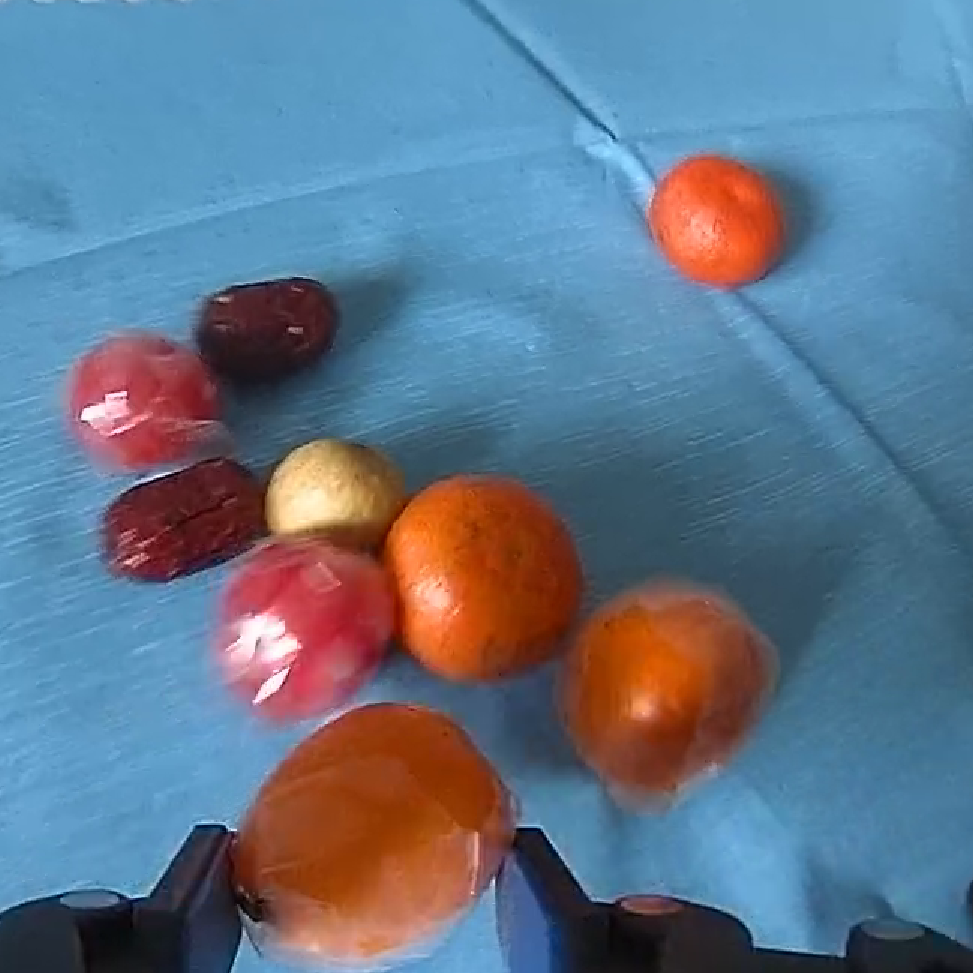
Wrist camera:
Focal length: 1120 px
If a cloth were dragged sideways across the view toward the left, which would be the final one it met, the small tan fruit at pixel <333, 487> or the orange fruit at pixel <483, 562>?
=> the small tan fruit
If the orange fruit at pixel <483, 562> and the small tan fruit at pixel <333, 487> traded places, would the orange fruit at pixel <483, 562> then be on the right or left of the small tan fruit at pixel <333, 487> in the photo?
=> left
